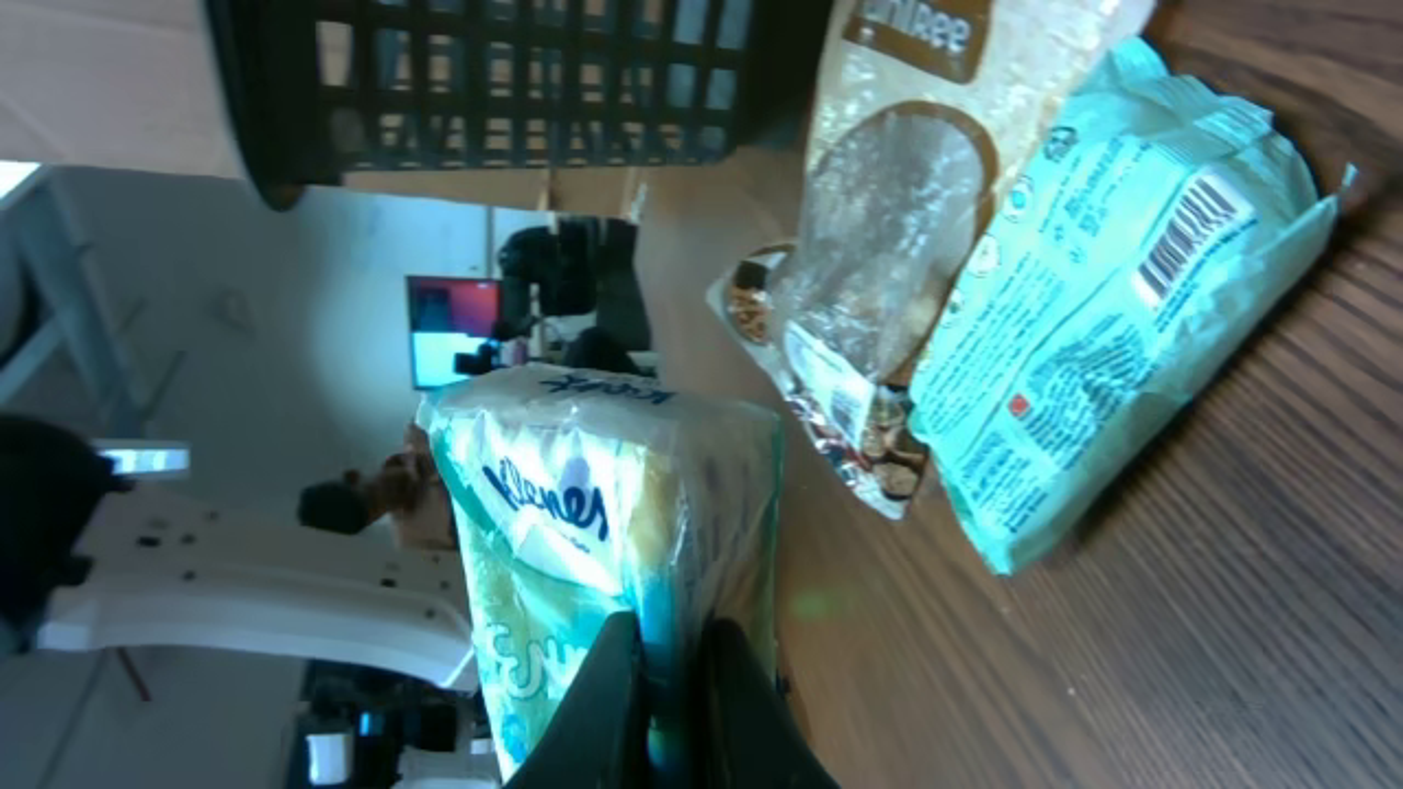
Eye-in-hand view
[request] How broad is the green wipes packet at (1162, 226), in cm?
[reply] It measures about 7.2 cm.
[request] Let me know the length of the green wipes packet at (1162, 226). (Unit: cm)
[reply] Probably 11.8 cm.
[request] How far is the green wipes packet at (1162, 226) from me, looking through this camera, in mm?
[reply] 156 mm or so.
